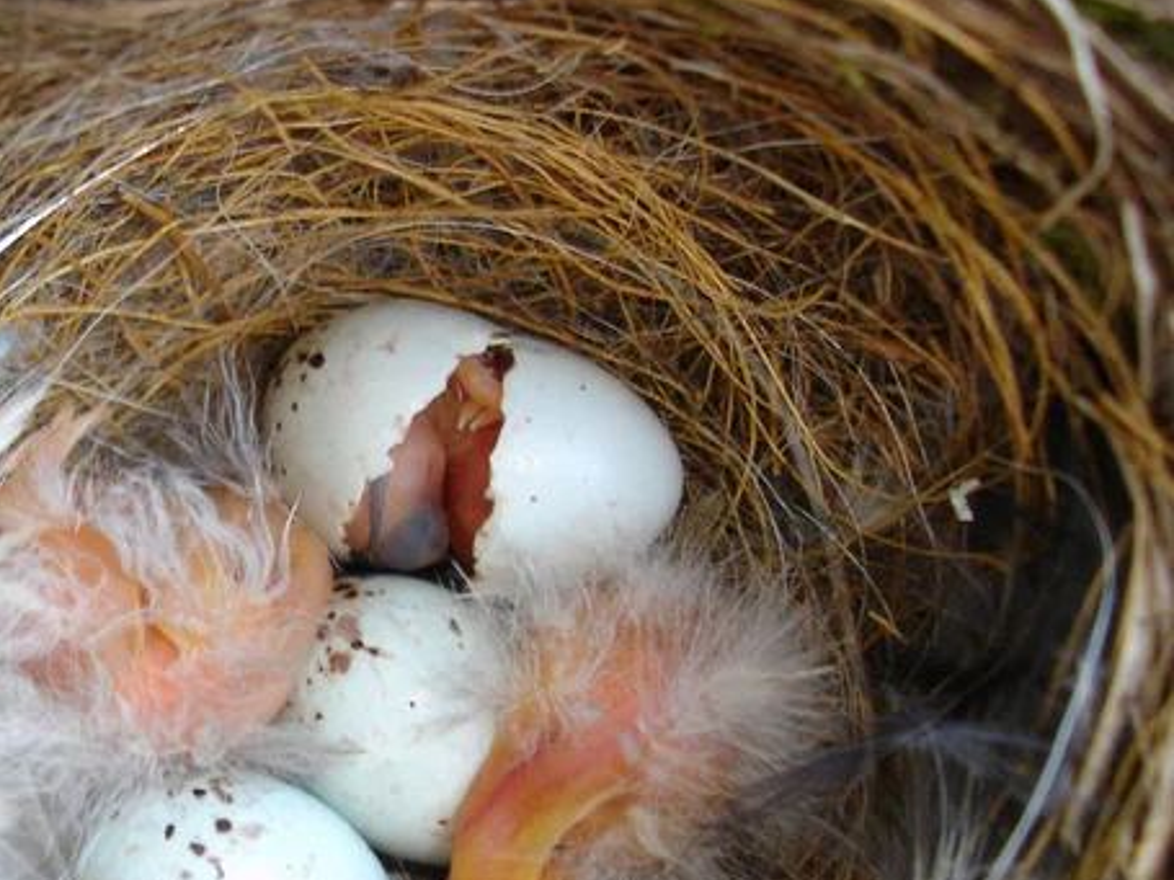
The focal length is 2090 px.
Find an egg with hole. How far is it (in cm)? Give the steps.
Position in the image: (465, 445)
Edge pixels: (269, 403), (677, 491)
Size in pixels = √((677 − 269)² + (491 − 403)²) = 417 px
Actual size ≈ 1.9 cm
Depth = focal length × actual size / size in pixels = 2090 × 1.9 / 417 = 9.5 cm
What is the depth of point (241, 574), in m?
0.10
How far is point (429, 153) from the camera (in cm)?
9.7
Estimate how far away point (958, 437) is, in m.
0.09
